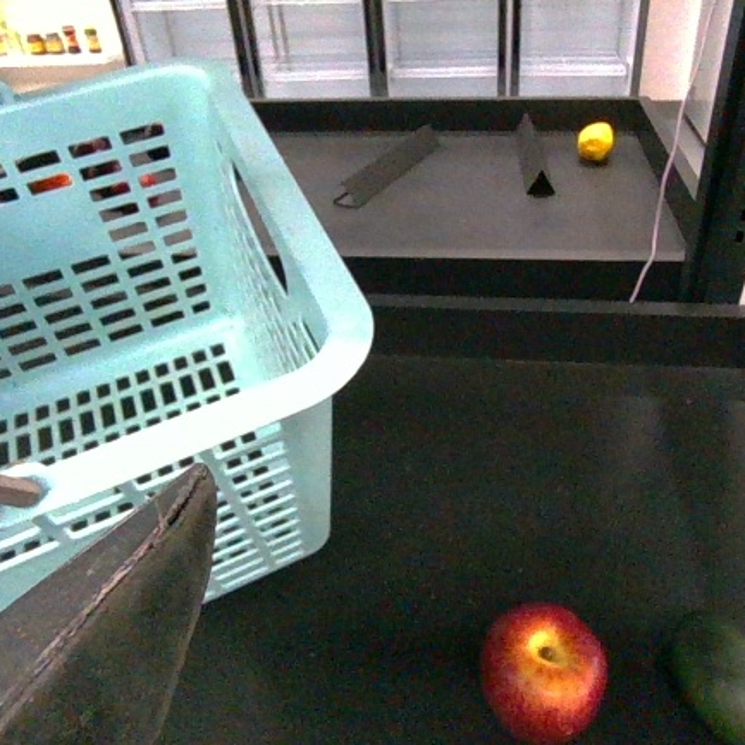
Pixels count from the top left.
Suppose the green oval fruit at pixel (725, 680) and the apple swapped positions. From the camera's view, which side of the apple would the green oval fruit at pixel (725, 680) sit on, right or left? -> Left
To slide the green oval fruit at pixel (725, 680) horizontally in the image until it touches the apple, which way does the green oval fruit at pixel (725, 680) move, right or left? -> Left
